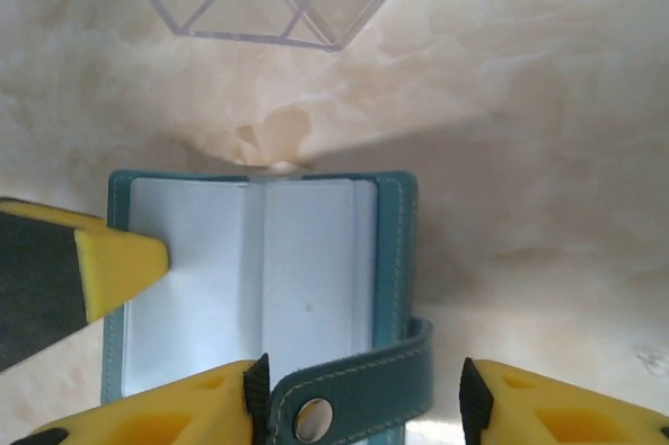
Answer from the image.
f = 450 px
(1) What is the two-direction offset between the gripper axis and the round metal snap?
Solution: 10 mm left, then 3 mm down
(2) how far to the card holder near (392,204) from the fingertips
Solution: 56 mm
